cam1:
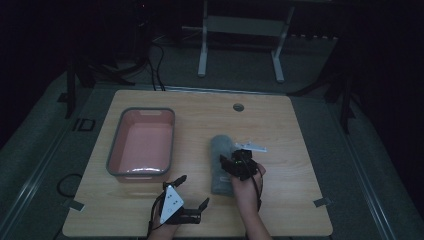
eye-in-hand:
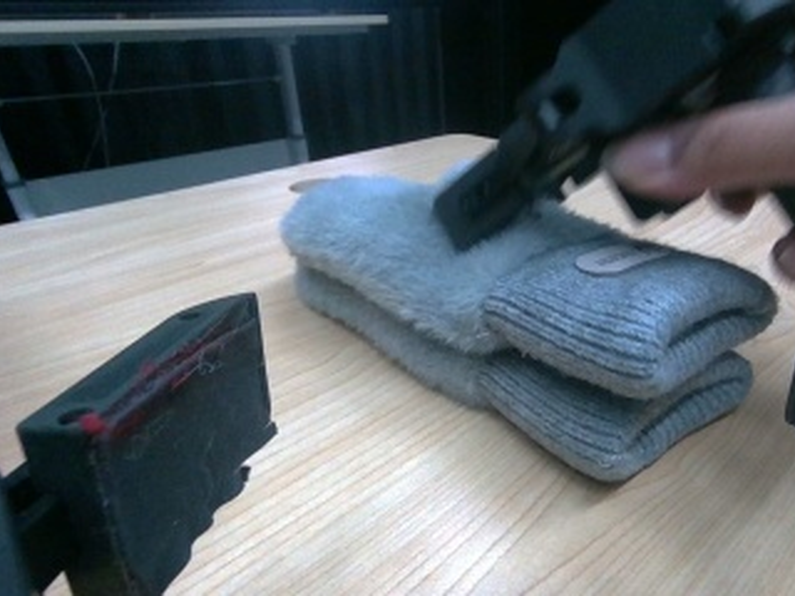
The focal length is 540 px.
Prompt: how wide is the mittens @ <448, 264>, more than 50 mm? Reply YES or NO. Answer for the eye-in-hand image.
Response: YES

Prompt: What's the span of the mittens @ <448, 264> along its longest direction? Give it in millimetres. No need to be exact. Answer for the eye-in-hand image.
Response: 201

